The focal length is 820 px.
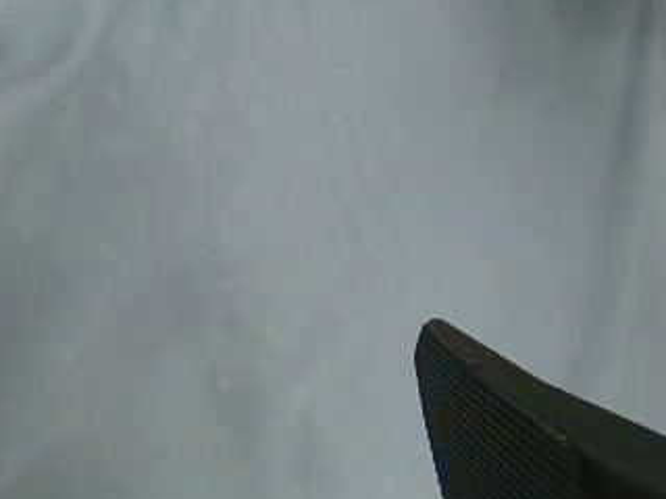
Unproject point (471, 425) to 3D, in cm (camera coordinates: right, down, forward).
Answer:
(2.0, 2.6, 12.3)

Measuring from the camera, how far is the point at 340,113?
0.26 m

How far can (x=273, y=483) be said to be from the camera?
234 millimetres

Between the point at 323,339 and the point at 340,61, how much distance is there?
0.295 feet

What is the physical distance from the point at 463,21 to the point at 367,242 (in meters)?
0.10

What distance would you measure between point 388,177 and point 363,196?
13 millimetres

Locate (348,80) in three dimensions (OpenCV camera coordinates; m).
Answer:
(0.005, -0.055, 0.267)

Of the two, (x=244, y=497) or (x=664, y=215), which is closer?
(x=244, y=497)

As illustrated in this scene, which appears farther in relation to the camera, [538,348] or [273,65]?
[538,348]

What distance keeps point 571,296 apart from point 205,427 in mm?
169

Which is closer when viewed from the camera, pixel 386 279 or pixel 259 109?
pixel 259 109

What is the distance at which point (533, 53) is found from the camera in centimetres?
33.1

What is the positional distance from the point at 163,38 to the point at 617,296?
219 millimetres

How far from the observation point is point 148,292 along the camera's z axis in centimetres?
21.4

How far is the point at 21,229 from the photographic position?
19.4cm

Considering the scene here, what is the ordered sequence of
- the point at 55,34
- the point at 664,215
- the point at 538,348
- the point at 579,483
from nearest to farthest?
the point at 579,483 < the point at 55,34 < the point at 538,348 < the point at 664,215

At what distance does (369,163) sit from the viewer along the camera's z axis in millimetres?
269

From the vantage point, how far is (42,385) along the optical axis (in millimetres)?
194

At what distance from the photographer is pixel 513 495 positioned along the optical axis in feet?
0.35

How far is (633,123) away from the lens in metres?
0.37

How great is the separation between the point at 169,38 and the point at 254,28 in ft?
0.10

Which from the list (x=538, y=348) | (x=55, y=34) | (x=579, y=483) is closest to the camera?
(x=579, y=483)

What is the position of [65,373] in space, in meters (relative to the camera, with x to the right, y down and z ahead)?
(-0.067, 0.031, 0.198)
